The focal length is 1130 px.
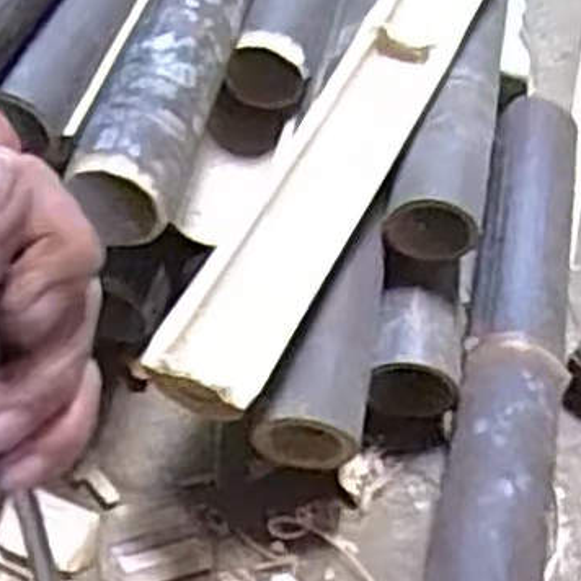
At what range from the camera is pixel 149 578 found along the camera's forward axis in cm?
67.5

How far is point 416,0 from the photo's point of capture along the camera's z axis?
2.650 ft

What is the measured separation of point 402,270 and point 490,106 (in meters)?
0.141

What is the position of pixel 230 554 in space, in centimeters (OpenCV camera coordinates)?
(-3.6, 15.8, 68.7)

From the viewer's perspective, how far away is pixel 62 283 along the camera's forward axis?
0.957 feet

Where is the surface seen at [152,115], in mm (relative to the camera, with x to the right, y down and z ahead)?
(-79, -100, 640)

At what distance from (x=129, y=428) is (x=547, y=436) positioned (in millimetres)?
263

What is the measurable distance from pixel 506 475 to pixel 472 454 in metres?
0.028

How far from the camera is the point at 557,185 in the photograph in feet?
2.778

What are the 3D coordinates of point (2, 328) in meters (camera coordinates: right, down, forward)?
(-0.073, 0.010, 0.287)

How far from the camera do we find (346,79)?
768mm

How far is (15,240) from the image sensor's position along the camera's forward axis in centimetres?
26.5

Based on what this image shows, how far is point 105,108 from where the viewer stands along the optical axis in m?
0.640

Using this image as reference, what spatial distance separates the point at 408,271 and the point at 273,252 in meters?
0.091

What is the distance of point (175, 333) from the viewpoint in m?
0.633

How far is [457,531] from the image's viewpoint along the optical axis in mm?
650
